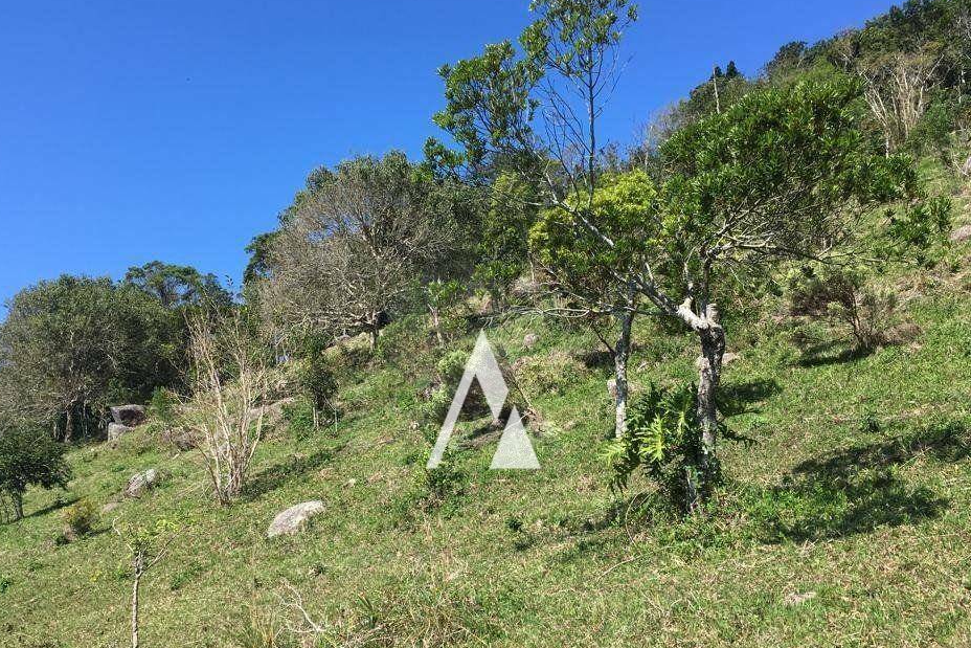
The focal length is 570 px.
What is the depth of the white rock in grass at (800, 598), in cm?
588.3
